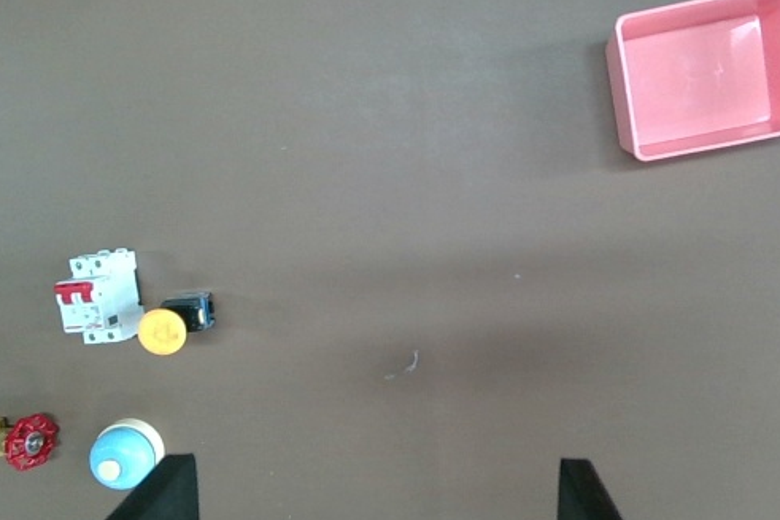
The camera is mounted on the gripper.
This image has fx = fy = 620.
the yellow button L/R of the fingertips = Left
approach-axis distance from the fingertips to the yellow button = 333 millimetres
